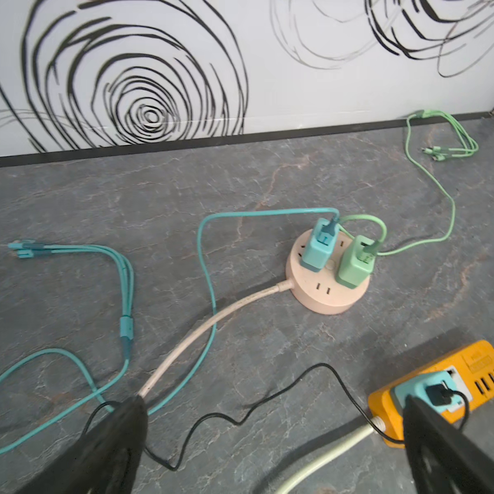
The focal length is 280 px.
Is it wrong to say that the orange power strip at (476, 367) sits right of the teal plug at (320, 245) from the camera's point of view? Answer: no
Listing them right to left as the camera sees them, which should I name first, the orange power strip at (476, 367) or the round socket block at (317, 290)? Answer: the orange power strip
